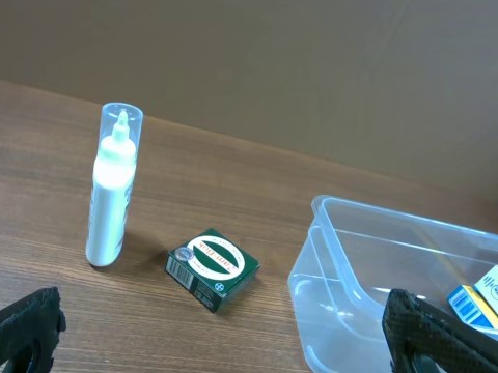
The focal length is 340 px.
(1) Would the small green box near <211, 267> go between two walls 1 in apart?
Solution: no
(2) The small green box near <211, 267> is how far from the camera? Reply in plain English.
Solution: 11.7 in or so.
